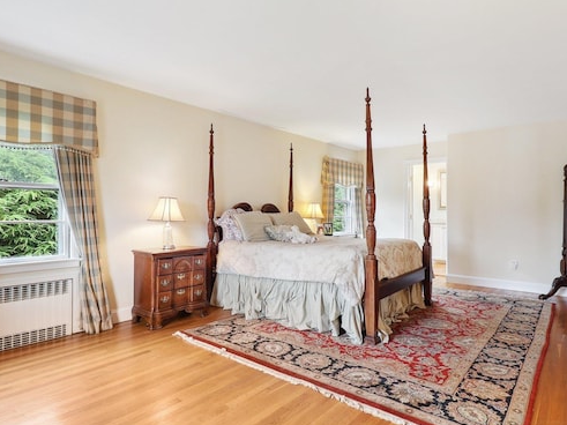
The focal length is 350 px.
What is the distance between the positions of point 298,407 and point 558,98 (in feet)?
13.4

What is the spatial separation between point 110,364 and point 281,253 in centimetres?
165

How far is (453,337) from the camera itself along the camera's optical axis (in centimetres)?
289

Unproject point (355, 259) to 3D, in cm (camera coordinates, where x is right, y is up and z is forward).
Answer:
(61, -40, 292)

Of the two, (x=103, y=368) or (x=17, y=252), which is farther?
(x=17, y=252)

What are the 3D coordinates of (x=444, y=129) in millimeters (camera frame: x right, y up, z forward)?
(2396, 1223, 5115)

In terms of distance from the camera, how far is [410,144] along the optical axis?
246 inches

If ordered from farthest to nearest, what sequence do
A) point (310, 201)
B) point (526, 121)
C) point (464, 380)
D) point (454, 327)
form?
point (310, 201) > point (526, 121) > point (454, 327) > point (464, 380)

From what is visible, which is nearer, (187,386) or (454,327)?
(187,386)

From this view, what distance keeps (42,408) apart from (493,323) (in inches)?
140

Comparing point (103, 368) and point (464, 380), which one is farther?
point (103, 368)

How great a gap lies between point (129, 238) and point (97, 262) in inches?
17.3

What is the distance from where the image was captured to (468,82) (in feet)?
10.8

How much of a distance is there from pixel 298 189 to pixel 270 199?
64cm

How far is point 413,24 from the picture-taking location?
7.69 feet

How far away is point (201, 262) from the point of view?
3.76 meters

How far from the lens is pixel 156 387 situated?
223 centimetres

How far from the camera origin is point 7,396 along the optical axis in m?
2.18

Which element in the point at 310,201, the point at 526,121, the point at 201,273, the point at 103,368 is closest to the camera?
the point at 103,368

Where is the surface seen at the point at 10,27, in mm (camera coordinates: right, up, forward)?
(-1875, 1278, 2650)

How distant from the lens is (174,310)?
350 centimetres

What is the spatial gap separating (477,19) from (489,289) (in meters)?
3.82

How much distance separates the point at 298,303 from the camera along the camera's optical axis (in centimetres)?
327
